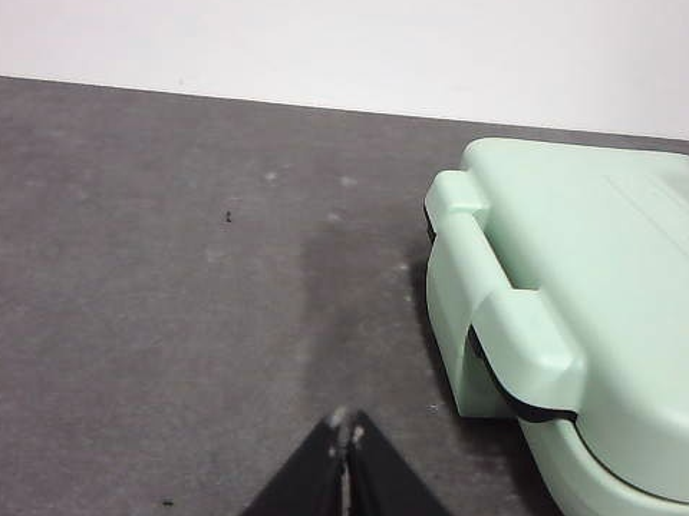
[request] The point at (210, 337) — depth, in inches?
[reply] 13.4 in
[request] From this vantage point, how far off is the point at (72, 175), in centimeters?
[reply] 48.9 cm
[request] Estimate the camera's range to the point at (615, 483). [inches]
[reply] 8.3 in
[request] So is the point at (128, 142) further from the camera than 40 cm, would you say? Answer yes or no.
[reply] yes
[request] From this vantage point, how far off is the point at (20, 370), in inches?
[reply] 11.9 in
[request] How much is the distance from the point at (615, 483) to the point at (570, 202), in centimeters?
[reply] 15.4 cm
